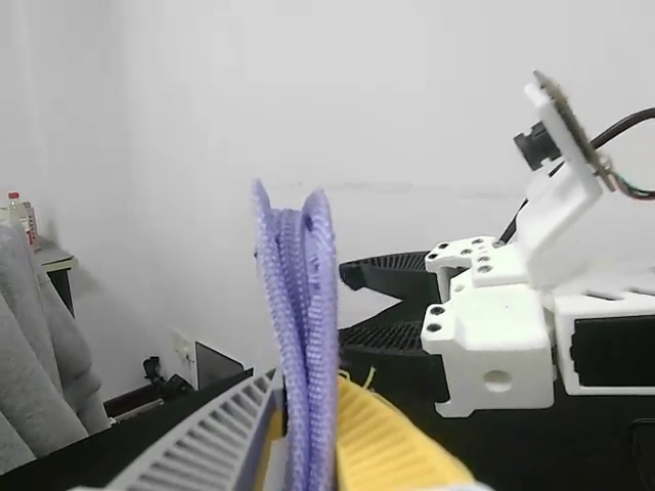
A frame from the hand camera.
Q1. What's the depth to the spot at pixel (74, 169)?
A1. About 178.9 centimetres

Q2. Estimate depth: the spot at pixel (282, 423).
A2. About 13.1 centimetres

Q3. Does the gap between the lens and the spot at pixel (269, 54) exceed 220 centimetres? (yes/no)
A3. No

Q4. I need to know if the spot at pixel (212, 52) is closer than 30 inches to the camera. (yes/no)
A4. No

